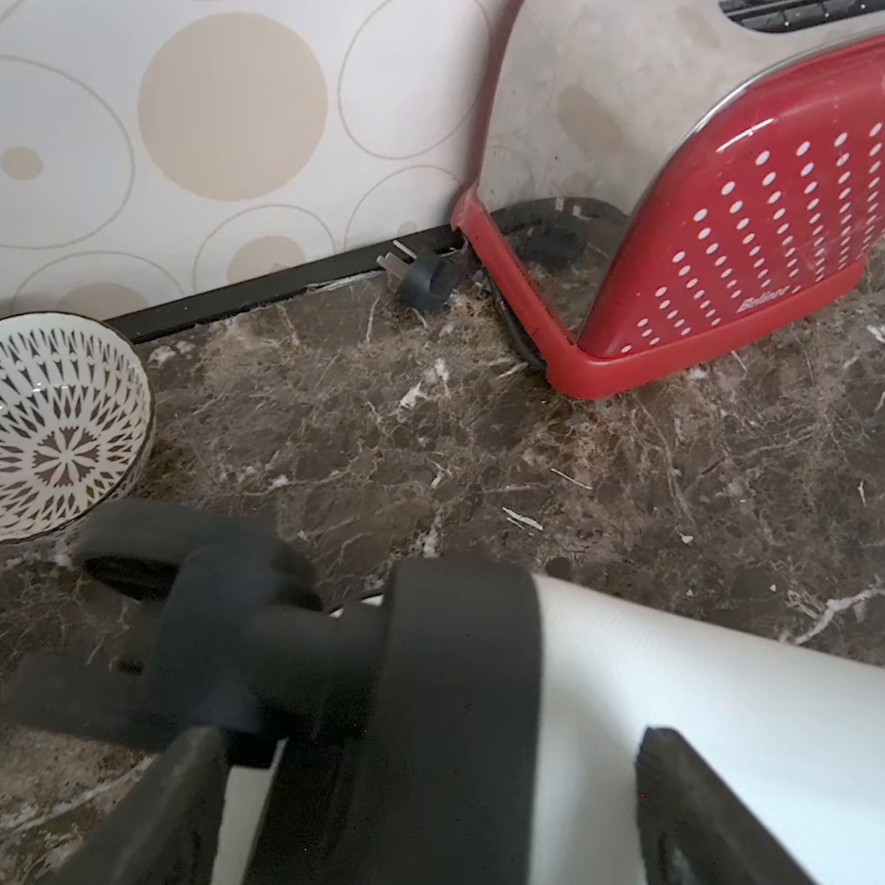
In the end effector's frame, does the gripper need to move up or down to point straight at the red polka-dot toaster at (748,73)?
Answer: Up.
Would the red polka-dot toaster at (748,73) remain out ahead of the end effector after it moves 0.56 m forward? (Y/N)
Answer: N
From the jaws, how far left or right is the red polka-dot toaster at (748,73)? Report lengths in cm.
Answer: 13.6 cm right.
